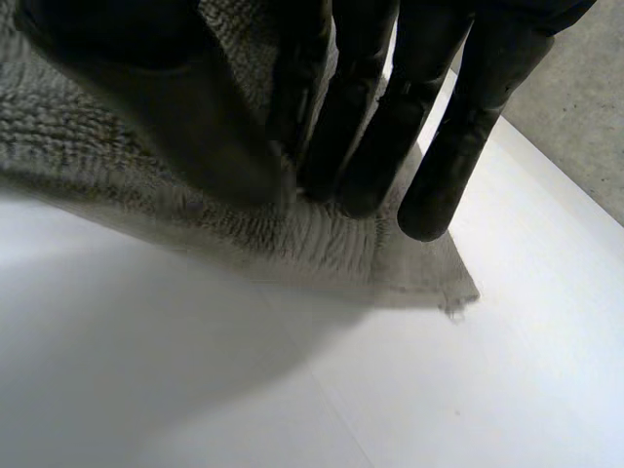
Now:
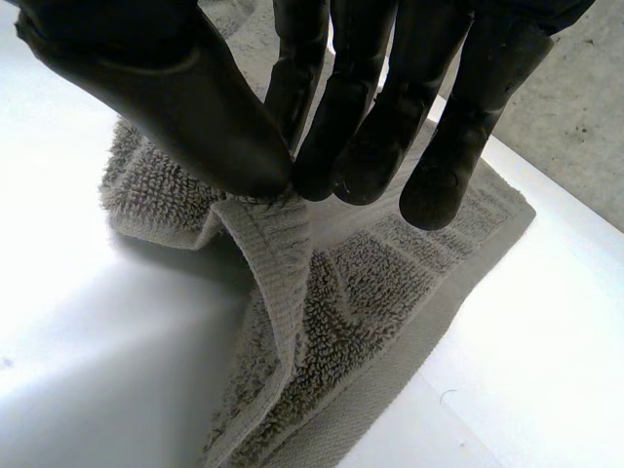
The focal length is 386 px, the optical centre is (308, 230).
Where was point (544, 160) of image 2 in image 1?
[592, 180]
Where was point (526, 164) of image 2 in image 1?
[570, 183]
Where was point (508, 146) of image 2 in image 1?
[550, 160]
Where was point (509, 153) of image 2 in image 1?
[552, 168]
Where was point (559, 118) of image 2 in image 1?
[618, 133]
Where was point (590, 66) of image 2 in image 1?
out of view
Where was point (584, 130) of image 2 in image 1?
out of view
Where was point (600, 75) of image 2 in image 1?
out of view
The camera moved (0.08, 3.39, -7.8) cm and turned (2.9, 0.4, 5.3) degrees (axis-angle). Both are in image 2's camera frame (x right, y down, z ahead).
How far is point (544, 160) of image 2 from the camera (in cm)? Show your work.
In image 1: (592, 180)
Lens distortion: small
Corrected for the turn = (592, 180) rotated by (-2.9, -0.4, -5.3) degrees = (581, 174)
Parallax in x = 581 − 544 = 37 px
Pixels from centre = 581 − 308 = 273 px
Depth = (focal length × move right − pixels from centre × move ahead) / parallax = (386 × 0.08 − 273 × (-7.8)) / 37 = (30.88 − (-2129.4)) / 37 = 2160.28 / 37 = 58.4 cm
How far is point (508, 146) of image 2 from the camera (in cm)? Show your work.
In image 1: (550, 160)
Lens distortion: small
Corrected for the turn = (550, 160) rotated by (-2.9, -0.4, -5.3) degrees = (538, 159)
Parallax in x = 538 − 508 = 30 px
Pixels from centre = 538 − 308 = 230 px
Depth = (focal length × move right − pixels from centre × move ahead) / parallax = (386 × 0.08 − 230 × (-7.8)) / 30 = (30.88 − (-1794)) / 30 = 1824.88 / 30 = 60.8 cm
